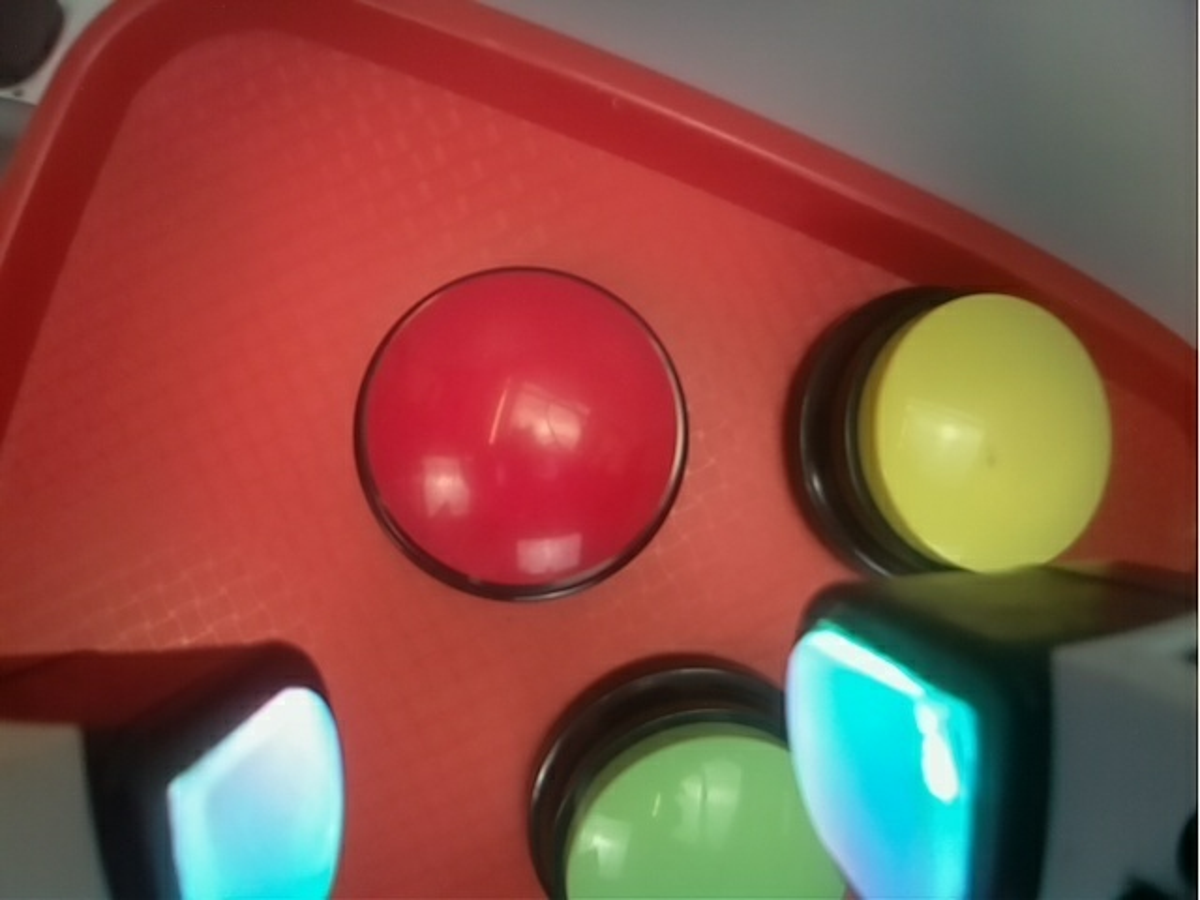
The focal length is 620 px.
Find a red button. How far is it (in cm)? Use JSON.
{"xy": [520, 434], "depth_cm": 13.6}
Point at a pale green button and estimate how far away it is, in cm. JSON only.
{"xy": [683, 825], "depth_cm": 14.0}
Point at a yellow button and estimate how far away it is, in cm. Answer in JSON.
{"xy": [975, 434], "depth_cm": 14.4}
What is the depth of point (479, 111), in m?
0.173
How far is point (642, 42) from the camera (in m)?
0.177
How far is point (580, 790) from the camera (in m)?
0.147
